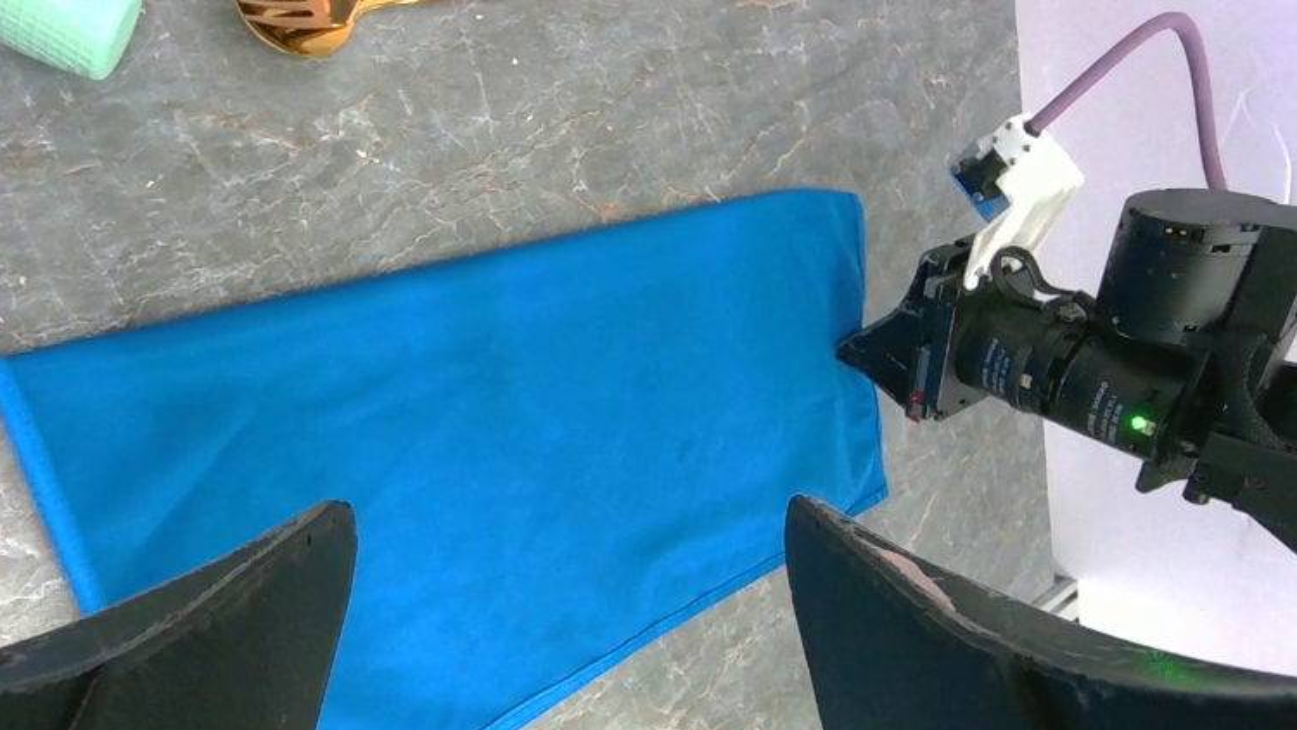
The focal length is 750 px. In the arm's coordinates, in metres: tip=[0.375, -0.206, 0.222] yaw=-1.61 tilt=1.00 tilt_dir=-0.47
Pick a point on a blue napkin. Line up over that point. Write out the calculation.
Blue napkin: pixel (571, 402)
Where the gripper would land: (305, 456)
Error right in the picture ≈ 0.138 m
Error up in the picture ≈ 0.023 m
Picture right, in the arm's axes = (cos(yaw), sin(yaw)) = (cos(-1.61), sin(-1.61)) = (-0.039, -0.999)
Picture up, in the arm's axes = (-sin(yaw), cos(yaw)) = (0.999, -0.039)
Move = error right × picture right + error up × picture up = 0.138 × (-0.039, -0.999) + 0.023 × (0.999, -0.039) = (0.018, -0.139) m
Goal = tip + move = (0.375, -0.206) + (0.018, -0.139) = (0.393, -0.345) m
Distance to move = √(0.018² + (-0.139)²) = 0.140 m
Lined up to begin with (within 0.02 m)? 0.140 ≥ 0.02, so no
